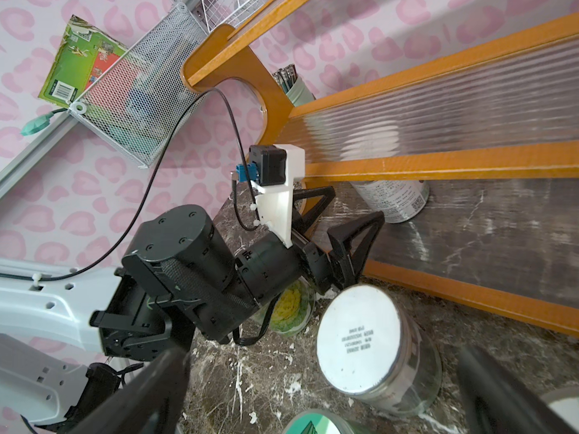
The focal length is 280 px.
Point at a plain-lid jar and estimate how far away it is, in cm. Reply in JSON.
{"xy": [378, 356], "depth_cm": 22.6}
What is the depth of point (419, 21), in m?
0.522
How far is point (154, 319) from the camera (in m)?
0.258
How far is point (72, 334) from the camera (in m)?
0.255
